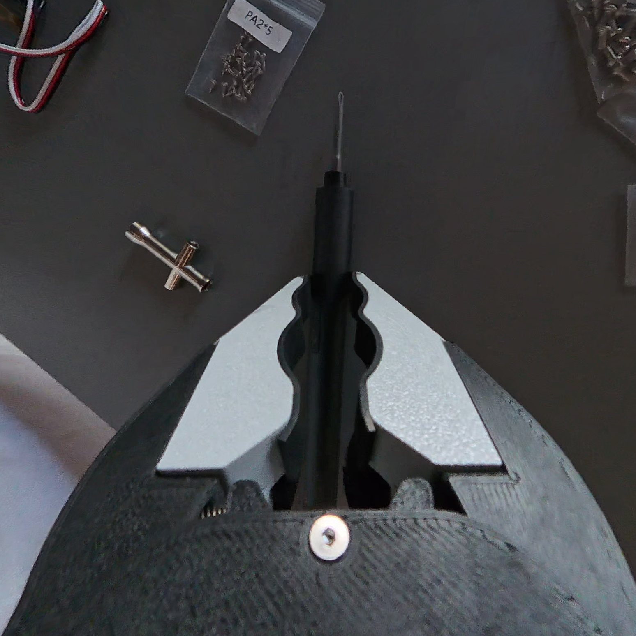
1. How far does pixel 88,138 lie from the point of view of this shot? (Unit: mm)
167 mm.
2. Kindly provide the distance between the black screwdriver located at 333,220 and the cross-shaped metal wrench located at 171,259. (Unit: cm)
8.1 cm.
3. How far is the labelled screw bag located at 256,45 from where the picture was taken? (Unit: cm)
14.5 cm.
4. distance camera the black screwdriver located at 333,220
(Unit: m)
0.138 m.
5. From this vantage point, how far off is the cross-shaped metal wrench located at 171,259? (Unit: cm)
16.1 cm.
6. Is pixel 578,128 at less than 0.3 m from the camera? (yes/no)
Yes.
